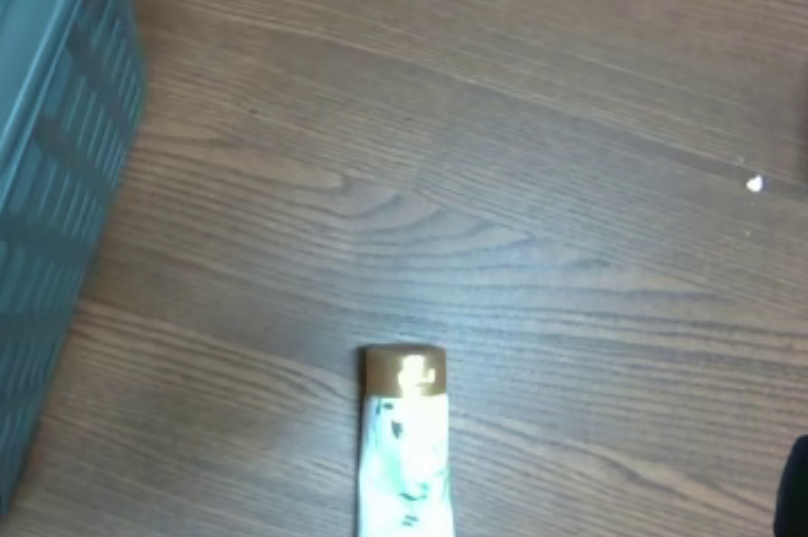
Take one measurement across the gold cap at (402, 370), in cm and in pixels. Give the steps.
True span ≈ 4.6 cm
Opposite edges: (367, 370), (444, 370)
Span in the image = 444 - 367 = 77 px
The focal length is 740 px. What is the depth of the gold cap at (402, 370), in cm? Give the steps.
Distance = focal length × true span / span in the image = 740 × 4.6 / 77 = 44.2 cm
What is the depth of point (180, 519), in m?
0.438
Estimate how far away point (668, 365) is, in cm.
49.1
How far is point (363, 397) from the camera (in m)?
0.462
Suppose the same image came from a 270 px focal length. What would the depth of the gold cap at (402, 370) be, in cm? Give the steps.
Distance = focal length × true span / span in the image = 270 × 4.6 / 77 = 16.1 cm
